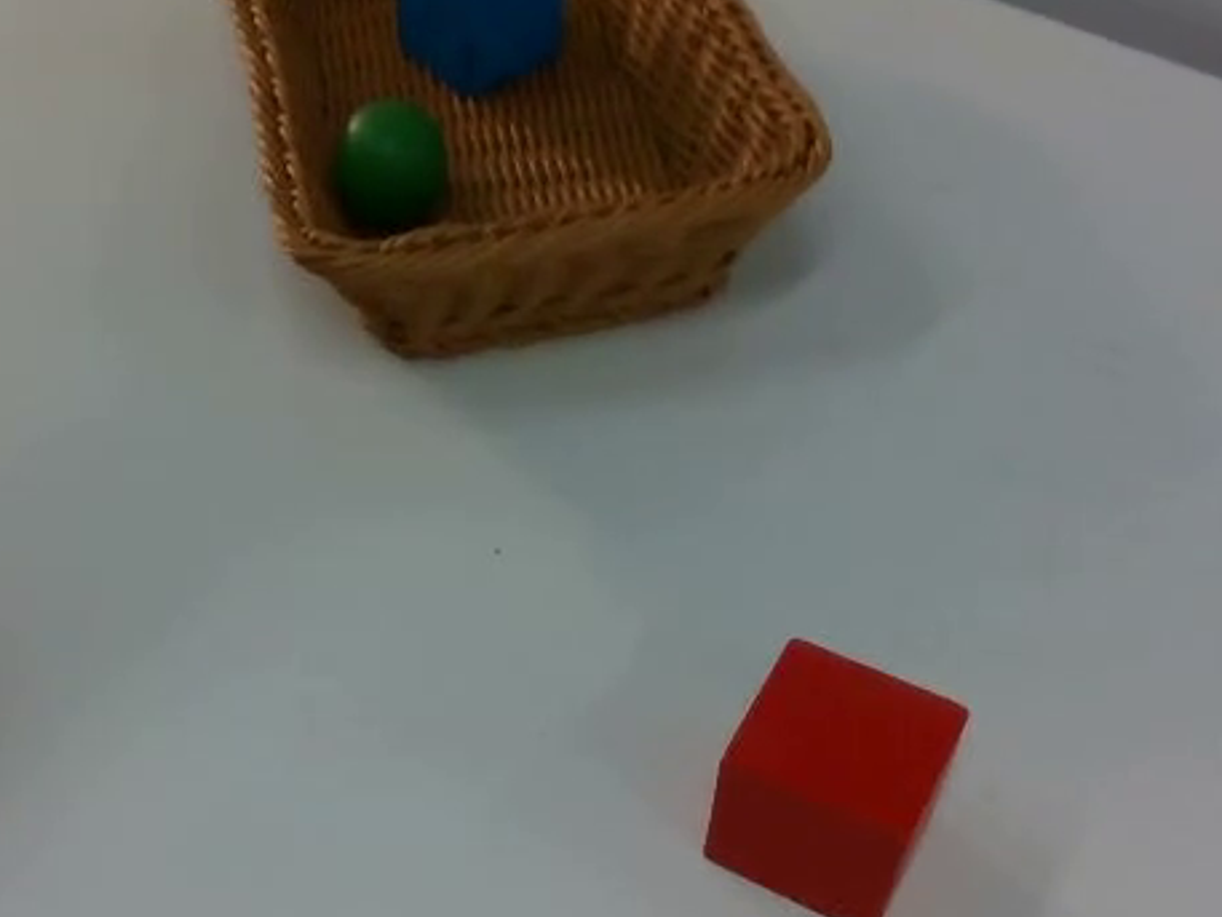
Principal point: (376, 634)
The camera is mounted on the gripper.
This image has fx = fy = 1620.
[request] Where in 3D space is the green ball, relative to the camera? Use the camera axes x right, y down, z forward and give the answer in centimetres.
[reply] (0.6, -17.1, 59.8)
